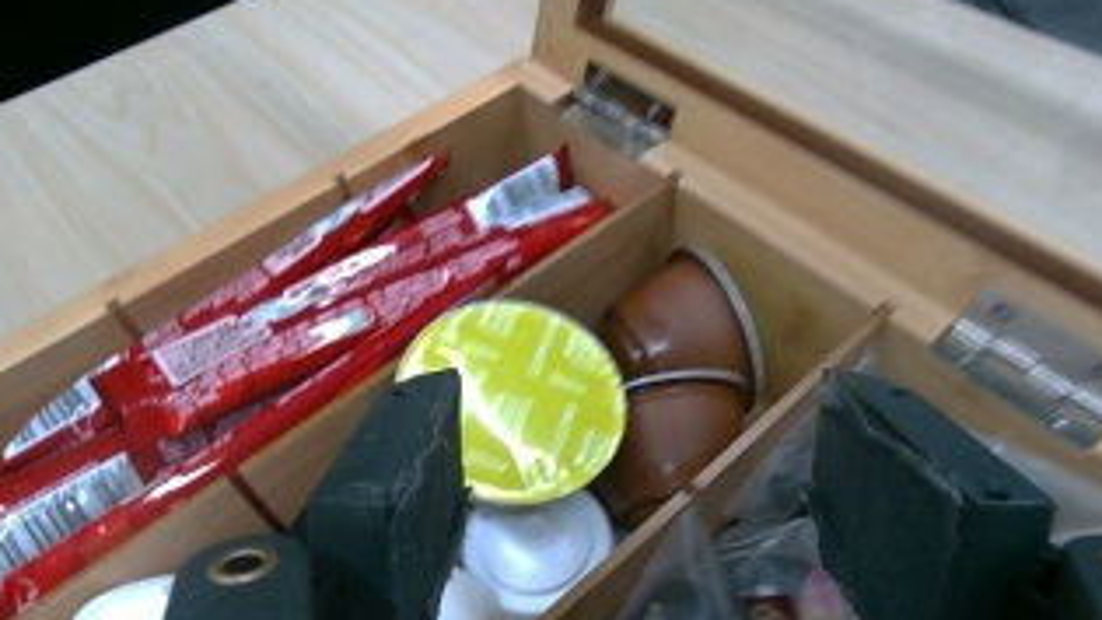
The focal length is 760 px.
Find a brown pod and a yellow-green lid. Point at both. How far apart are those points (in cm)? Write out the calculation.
Brown pod: at (683, 411), depth ~ 19.1 cm
Yellow-green lid: at (540, 376), depth ~ 17.8 cm
Gap across the image ~ 3.6 cm
Depth gap = 19.1 - 17.8 = 1.3 cm
Total distance = sqrt(gap across the image**2 + depth gap**2) = sqrt(3.6**2 + 1.3**2) = 3.8 cm
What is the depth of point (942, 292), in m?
0.18
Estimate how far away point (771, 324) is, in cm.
21.0
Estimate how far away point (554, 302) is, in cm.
20.8
